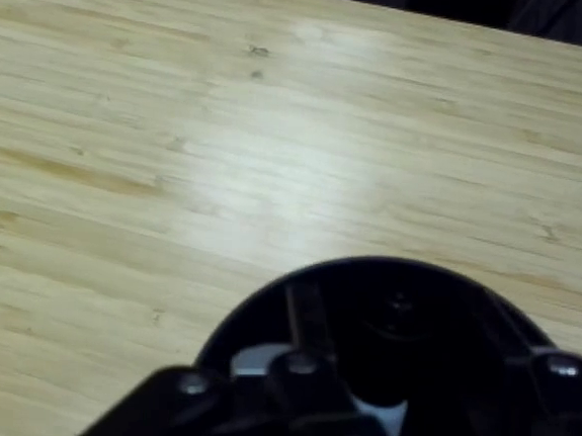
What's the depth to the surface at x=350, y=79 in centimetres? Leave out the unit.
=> 35.1
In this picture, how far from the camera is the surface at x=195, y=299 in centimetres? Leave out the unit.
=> 29.7
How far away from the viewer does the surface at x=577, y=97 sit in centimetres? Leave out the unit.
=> 34.9
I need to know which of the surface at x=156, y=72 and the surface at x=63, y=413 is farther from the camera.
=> surface at x=156, y=72
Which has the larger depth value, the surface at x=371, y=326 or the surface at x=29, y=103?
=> surface at x=29, y=103
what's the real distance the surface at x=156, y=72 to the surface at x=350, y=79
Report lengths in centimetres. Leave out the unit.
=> 9.2
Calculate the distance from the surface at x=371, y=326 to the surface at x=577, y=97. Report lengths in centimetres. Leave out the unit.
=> 22.3
